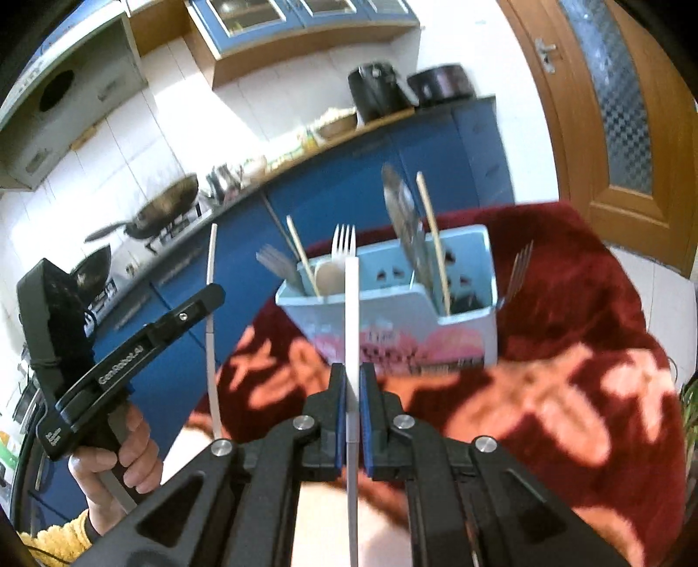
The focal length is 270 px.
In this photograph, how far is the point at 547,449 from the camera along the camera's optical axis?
133 millimetres

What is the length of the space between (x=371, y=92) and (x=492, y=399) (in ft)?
3.91

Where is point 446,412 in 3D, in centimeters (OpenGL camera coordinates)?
(8.1, -9.2, -20.0)

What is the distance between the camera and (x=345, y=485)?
0.18 metres

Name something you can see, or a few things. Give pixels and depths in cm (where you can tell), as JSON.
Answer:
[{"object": "knife", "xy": [403, 214], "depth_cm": 20.5}, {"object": "light blue utensil holder", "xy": [392, 314], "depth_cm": 19.9}, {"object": "metal fork", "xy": [518, 271]}, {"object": "wok", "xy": [161, 209], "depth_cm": 62.0}]

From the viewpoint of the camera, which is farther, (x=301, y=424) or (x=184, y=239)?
(x=184, y=239)

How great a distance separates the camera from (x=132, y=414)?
12.5 centimetres

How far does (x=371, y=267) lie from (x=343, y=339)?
0.07 m

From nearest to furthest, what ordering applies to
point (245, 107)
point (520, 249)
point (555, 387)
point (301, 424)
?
point (301, 424) → point (555, 387) → point (520, 249) → point (245, 107)

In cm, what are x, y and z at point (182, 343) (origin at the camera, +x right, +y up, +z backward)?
(-47.3, -11.4, -64.8)

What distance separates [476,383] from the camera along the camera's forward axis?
207 millimetres

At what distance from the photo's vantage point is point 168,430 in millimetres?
683

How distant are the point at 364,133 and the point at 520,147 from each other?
0.94 metres

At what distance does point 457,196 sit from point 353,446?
1.13 meters

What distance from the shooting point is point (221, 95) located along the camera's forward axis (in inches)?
32.34

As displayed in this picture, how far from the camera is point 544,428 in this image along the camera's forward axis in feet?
0.48

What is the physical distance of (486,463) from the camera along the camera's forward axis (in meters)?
0.06

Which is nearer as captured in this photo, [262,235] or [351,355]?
[351,355]
